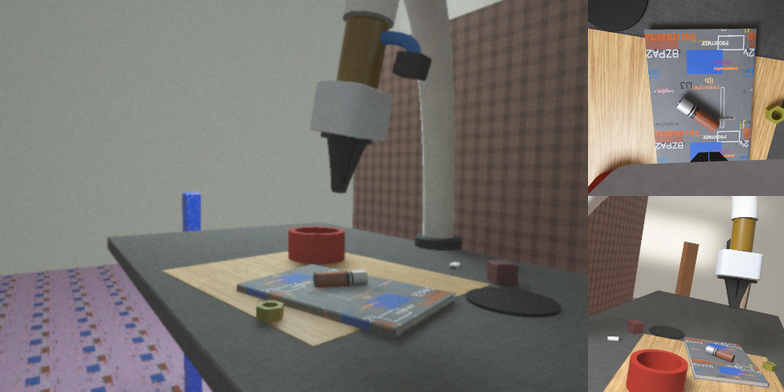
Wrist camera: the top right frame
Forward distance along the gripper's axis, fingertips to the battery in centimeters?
about 9.6 centimetres
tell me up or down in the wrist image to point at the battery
up
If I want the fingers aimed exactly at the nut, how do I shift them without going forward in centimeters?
right 11.1 centimetres, up 1.1 centimetres
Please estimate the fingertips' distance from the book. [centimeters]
about 12.2 centimetres
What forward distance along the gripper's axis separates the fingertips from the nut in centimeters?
about 12.3 centimetres
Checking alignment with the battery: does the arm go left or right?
left
